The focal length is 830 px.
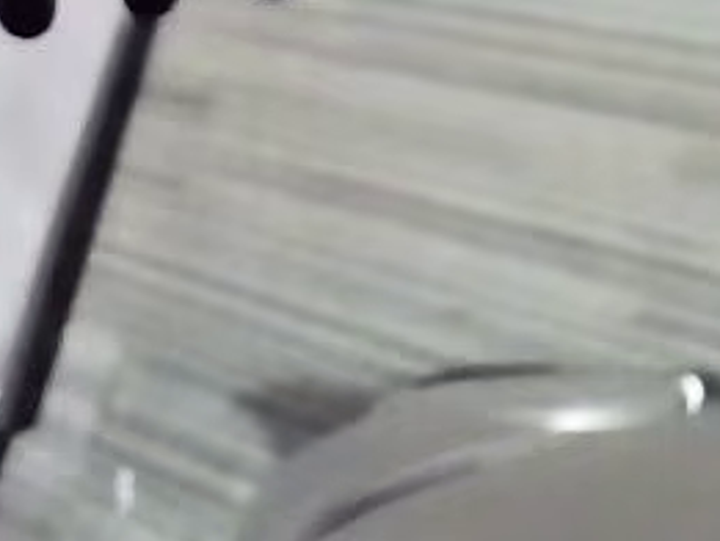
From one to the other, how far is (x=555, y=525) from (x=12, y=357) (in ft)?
1.69

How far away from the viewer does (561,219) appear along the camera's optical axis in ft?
1.88

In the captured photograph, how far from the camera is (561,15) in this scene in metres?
0.58

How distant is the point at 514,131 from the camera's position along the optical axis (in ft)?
1.91

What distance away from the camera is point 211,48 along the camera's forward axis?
630 millimetres

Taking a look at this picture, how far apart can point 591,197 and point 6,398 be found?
0.43 m

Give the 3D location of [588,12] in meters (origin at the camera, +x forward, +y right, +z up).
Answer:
(0.582, 0.148, 0.173)

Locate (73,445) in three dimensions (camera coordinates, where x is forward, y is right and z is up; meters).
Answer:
(0.613, -0.212, -0.131)

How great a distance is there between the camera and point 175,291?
0.61 metres

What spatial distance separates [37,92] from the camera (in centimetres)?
52.9

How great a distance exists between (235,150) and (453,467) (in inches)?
18.07

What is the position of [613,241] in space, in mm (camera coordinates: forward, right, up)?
(565, 150, 22)

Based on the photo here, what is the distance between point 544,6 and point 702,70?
101mm

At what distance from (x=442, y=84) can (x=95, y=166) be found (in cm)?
26.8

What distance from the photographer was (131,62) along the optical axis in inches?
24.81

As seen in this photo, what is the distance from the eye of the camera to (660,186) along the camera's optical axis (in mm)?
563

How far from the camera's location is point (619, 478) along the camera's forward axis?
0.610 ft

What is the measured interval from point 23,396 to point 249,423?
7.04 inches
